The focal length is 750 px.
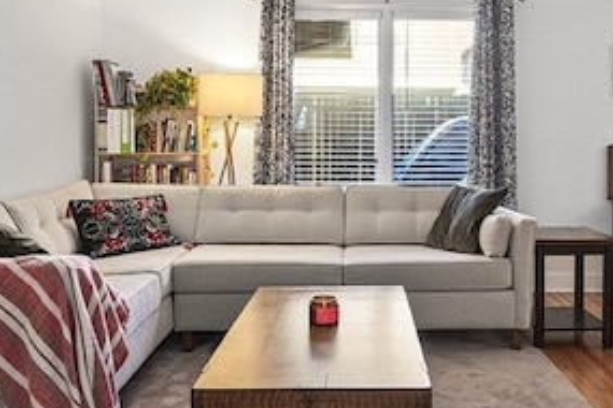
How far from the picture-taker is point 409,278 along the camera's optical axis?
13.6 ft

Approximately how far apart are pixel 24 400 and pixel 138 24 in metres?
3.65

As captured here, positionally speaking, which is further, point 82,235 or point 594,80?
point 594,80

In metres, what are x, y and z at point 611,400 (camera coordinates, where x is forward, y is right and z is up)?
(3.26, 1.35, -0.86)

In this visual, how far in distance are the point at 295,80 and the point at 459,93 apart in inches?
49.2

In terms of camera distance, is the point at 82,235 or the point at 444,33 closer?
the point at 82,235

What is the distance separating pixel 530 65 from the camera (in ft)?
18.2

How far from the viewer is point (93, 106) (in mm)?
5575

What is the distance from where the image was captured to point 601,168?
5601 mm

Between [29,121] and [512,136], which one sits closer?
[29,121]

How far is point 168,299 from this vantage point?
4.12m

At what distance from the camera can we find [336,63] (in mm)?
5670

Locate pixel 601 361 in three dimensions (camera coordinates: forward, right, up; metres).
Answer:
(3.84, 1.53, -0.82)

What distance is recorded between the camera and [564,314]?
454 cm

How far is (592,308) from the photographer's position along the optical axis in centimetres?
506

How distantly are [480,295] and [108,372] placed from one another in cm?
215

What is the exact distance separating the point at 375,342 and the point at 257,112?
9.44ft

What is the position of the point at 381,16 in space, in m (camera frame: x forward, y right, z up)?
(5.60, 0.58, 1.43)

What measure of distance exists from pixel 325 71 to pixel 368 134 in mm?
578

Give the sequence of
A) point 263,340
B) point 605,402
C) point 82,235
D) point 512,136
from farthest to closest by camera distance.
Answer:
point 512,136 > point 82,235 > point 605,402 > point 263,340

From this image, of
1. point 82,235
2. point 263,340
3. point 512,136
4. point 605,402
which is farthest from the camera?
point 512,136

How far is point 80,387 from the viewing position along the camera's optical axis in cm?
272

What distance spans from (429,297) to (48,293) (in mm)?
2157
